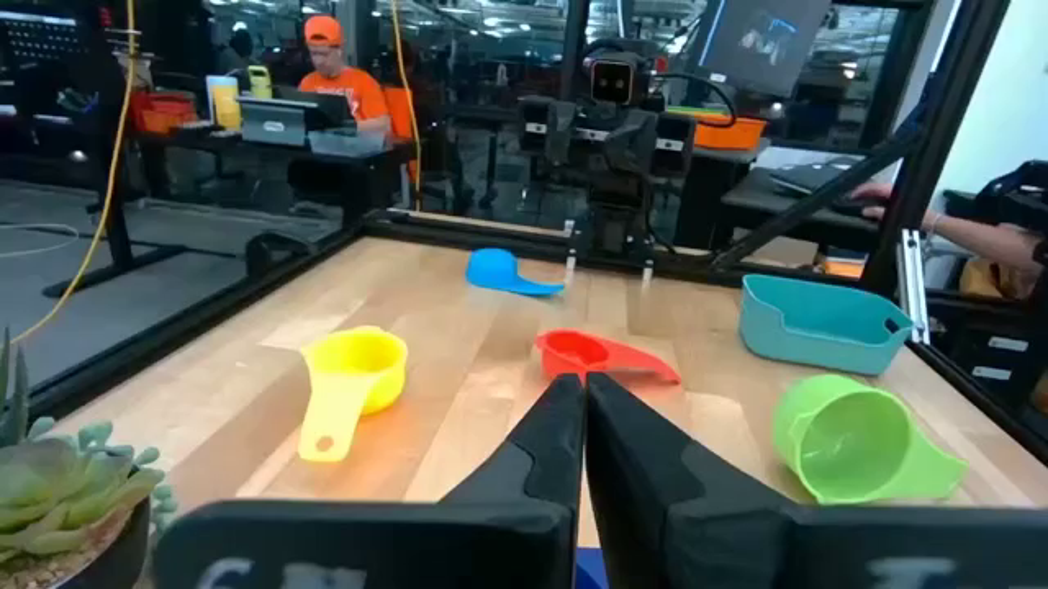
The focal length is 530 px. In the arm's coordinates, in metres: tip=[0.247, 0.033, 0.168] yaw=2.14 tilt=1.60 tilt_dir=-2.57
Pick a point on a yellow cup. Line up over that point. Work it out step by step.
Yellow cup: pixel (357, 359)
Where the gripper would land: below the image
Offset right in the image ~ -0.130 m
Offset up in the image ~ 0.287 m
Image right, in the arm's axes = (cos(yaw), sin(yaw)) = (cos(2.14), sin(2.14)) = (-0.539, 0.842)
Image up, in the arm's axes = (-sin(yaw), cos(yaw)) = (-0.842, -0.539)
Move = offset right * image right + offset up * image up = -0.130 * (-0.539, 0.842) + 0.287 * (-0.842, -0.539) = (-0.172, -0.264) m
New position = tip + move = (0.247, 0.033) + (-0.172, -0.264) = (0.075, -0.231) m
Length of the move = sqrt((-0.172)**2 + (-0.264)**2) = 0.315 m
Lined up to begin with (within 0.02 m)? 0.315 >= 0.02, so no
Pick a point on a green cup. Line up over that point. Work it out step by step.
Green cup: pixel (857, 450)
Where the gripper would land: below the image
Offset right in the image ~ 0.232 m
Offset up in the image ~ 0.211 m
Image right, in the arm's axes = (cos(yaw), sin(yaw)) = (cos(2.14), sin(2.14)) = (-0.539, 0.842)
Image up, in the arm's axes = (-sin(yaw), cos(yaw)) = (-0.842, -0.539)
Move = offset right * image right + offset up * image up = 0.232 * (-0.539, 0.842) + 0.211 * (-0.842, -0.539) = (-0.303, 0.082) m
New position = tip + move = (0.247, 0.033) + (-0.303, 0.082) = (-0.056, 0.115) m
Length of the move = sqrt((-0.303)**2 + 0.082**2) = 0.314 m
Lined up to begin with (within 0.02 m)? 0.314 >= 0.02, so no
